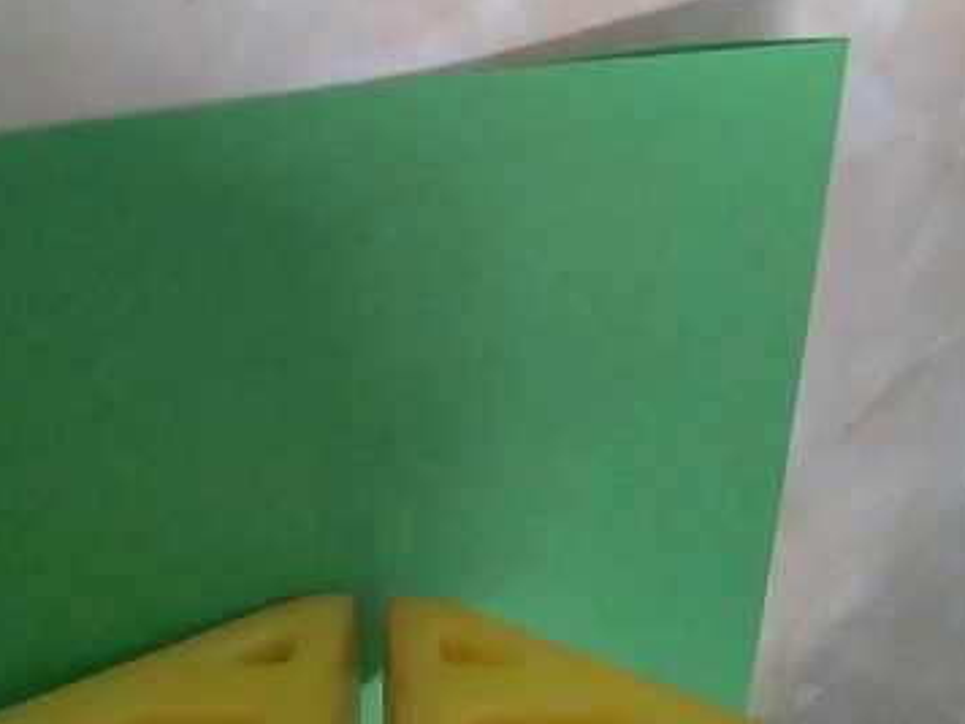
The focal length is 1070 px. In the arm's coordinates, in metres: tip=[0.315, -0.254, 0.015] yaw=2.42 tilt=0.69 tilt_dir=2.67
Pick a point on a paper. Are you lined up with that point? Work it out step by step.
Paper: pixel (269, 334)
Going straight down, the gripper lands at: (353, 638)
Gap right in the picture ~ -0.009 m
Gap up in the picture ~ 0.032 m
Picture right, in the arm's axes = (cos(yaw), sin(yaw)) = (cos(2.42), sin(2.42)) = (-0.751, 0.661)
Picture up, in the arm's axes = (-sin(yaw), cos(yaw)) = (-0.661, -0.751)
Move = gap right * picture right + gap up * picture up = -0.009 * (-0.751, 0.661) + 0.032 * (-0.661, -0.751) = (-0.014, -0.030) m
New position = tip + move = (0.315, -0.254) + (-0.014, -0.030) = (0.301, -0.284) m
Length of the move = sqrt((-0.014)**2 + (-0.030)**2) = 0.033 m
Lined up (within 0.02 m)? 0.033 >= 0.02, so no
